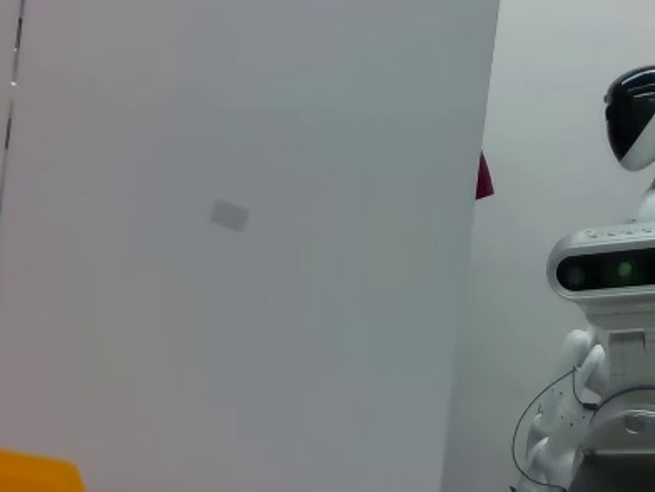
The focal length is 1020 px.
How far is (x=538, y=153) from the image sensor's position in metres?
2.47

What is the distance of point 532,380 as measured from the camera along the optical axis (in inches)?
97.25

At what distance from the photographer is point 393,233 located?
85.0 centimetres

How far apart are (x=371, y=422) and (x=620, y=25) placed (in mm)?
1875

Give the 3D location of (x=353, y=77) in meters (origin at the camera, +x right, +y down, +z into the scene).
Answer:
(0.022, -0.141, 0.853)

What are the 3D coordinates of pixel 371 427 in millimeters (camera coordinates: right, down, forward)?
(37, 152, 847)

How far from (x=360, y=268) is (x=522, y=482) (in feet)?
4.23

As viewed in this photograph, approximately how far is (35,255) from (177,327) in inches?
5.31

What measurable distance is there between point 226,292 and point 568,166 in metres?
1.76

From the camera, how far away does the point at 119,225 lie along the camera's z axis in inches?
33.93

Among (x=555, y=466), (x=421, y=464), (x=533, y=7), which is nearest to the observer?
(x=421, y=464)

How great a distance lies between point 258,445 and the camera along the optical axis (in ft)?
2.80

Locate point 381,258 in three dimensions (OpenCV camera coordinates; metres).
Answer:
(0.045, 0.011, 0.850)

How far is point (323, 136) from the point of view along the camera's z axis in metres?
0.85

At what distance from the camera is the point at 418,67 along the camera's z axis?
0.85 metres

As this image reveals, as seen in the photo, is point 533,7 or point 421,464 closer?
point 421,464

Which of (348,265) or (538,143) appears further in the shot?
(538,143)

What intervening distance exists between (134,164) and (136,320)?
131mm

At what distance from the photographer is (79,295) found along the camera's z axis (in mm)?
863

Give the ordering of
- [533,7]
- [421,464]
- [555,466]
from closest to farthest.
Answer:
[421,464], [555,466], [533,7]

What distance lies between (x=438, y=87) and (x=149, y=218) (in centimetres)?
26.6

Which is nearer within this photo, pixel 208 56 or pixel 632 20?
pixel 208 56

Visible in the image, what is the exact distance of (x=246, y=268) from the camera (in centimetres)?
85.6
